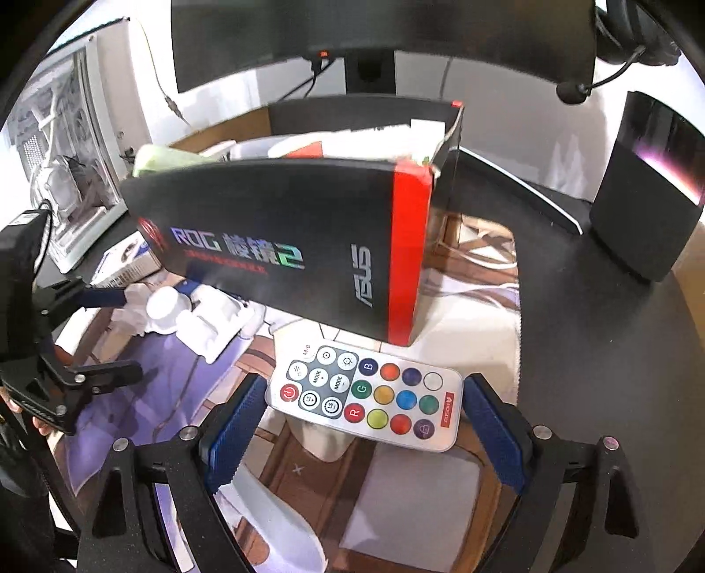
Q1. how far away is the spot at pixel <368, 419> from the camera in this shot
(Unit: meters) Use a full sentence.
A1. The camera sees the spot at pixel <368, 419> at a depth of 0.101 m.

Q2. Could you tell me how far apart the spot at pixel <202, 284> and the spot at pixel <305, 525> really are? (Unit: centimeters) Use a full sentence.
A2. distance from the spot at pixel <202, 284> to the spot at pixel <305, 525> is roughly 16.4 cm

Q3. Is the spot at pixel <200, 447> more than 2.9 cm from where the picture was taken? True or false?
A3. True

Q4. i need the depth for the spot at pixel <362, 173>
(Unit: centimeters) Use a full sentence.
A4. Looking through the camera, the spot at pixel <362, 173> is about 7.1 cm away.

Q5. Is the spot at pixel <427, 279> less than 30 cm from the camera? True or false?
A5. True

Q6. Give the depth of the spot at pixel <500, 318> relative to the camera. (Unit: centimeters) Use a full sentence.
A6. The camera sees the spot at pixel <500, 318> at a depth of 15.4 cm.

